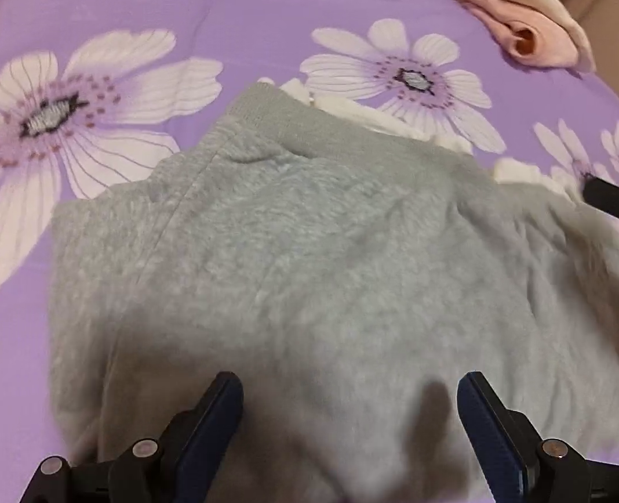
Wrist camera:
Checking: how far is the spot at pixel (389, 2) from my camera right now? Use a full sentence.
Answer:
The camera's distance to the spot at pixel (389, 2) comes out to 378 millimetres.
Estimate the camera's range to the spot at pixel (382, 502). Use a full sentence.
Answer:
From the lens, the spot at pixel (382, 502) is about 113 millimetres away.
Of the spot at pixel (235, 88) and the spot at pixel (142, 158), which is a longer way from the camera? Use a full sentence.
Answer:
When the spot at pixel (235, 88) and the spot at pixel (142, 158) are compared by camera distance, the farther is the spot at pixel (235, 88).
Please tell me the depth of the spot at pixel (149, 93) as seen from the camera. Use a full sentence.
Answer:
From the viewpoint of this photo, the spot at pixel (149, 93) is 211 millimetres away.
